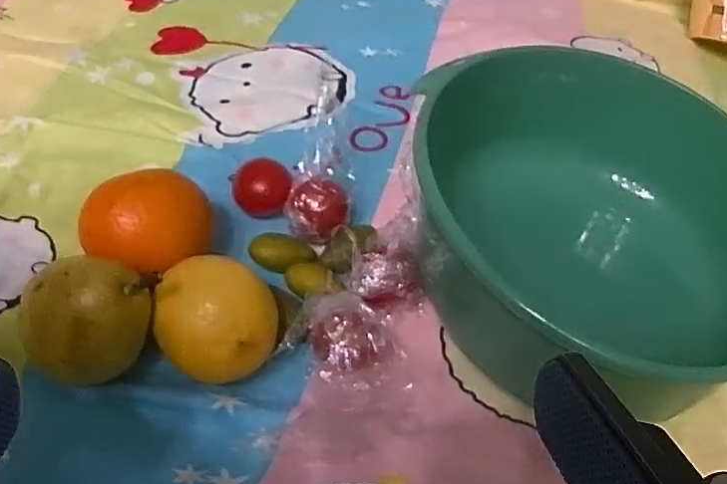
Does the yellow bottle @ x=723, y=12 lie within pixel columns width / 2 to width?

yes

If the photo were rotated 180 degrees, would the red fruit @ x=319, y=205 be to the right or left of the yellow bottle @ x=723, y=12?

right

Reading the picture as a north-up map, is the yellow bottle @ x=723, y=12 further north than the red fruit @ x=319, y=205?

yes

